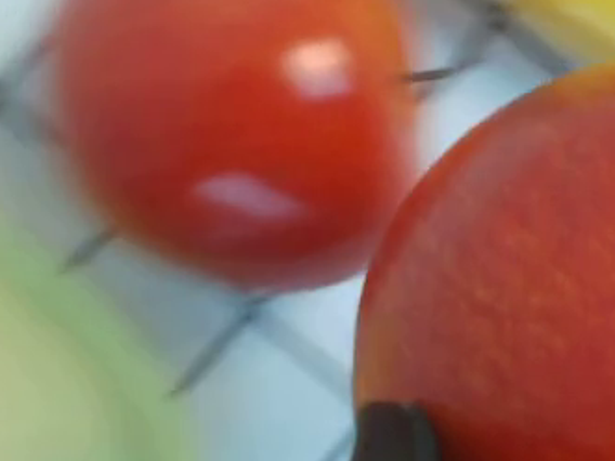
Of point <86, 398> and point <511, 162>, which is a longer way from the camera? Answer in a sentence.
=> Point <86, 398> is the more distant one.
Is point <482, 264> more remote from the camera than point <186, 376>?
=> no
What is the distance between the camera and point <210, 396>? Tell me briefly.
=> Depth: 28.7cm.
